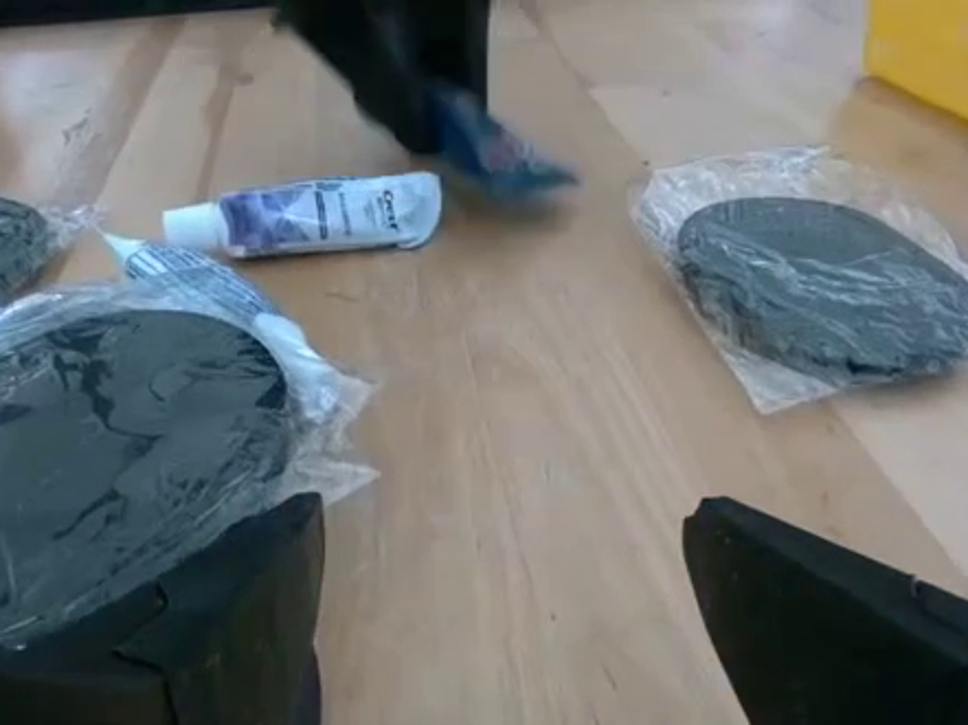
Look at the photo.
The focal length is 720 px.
Question: If we only count the gripper's forward direction, how far is the white tube at x=325, y=216 from the fingertips?
Answer: 16.3 cm

Question: To point my fingers straight at the white tube at x=325, y=216, up or down in my image?
Answer: Up

Question: The white tube at x=325, y=216 sideways from the fingers: how far?
Answer: Left 4.9 cm

